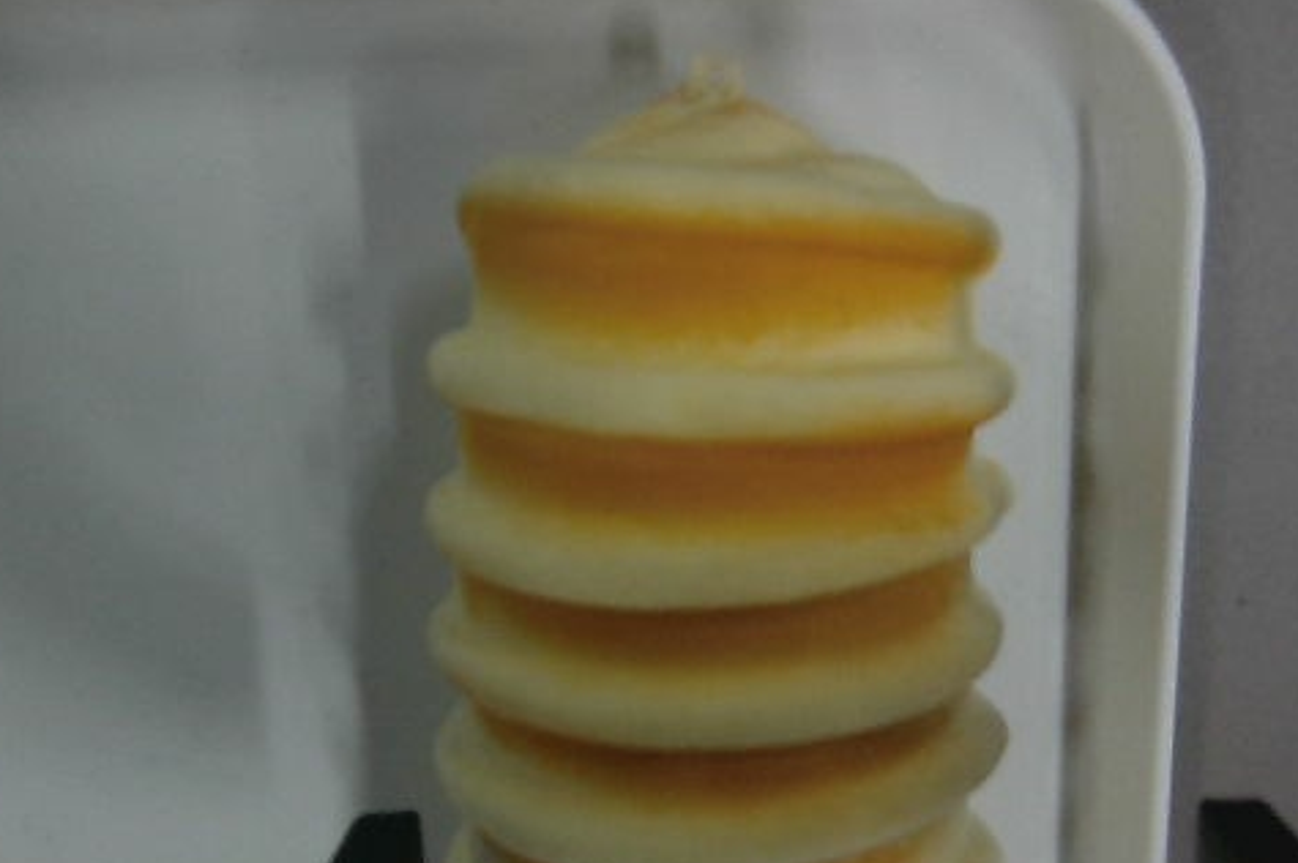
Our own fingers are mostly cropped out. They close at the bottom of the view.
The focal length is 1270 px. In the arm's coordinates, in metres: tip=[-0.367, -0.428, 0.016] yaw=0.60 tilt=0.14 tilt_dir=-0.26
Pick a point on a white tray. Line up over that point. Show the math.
White tray: pixel (146, 266)
Where the gripper would land: (801, 834)
Gap right in the picture ~ -0.077 m
Gap up in the picture ~ 0.072 m
Picture right, in the arm's axes = (cos(yaw), sin(yaw)) = (cos(0.60), sin(0.60)) = (0.825, 0.565)
Picture up, in the arm's axes = (-sin(yaw), cos(yaw)) = (-0.565, 0.825)
Move = gap right * picture right + gap up * picture up = -0.077 * (0.825, 0.565) + 0.072 * (-0.565, 0.825) = (-0.104, 0.016) m
New position = tip + move = (-0.367, -0.428) + (-0.104, 0.016) = (-0.471, -0.412) m
Distance to move = sqrt((-0.104)**2 + 0.016**2) = 0.105 m
Lined up before moving (within 0.02 m)? 0.105 >= 0.02, so no
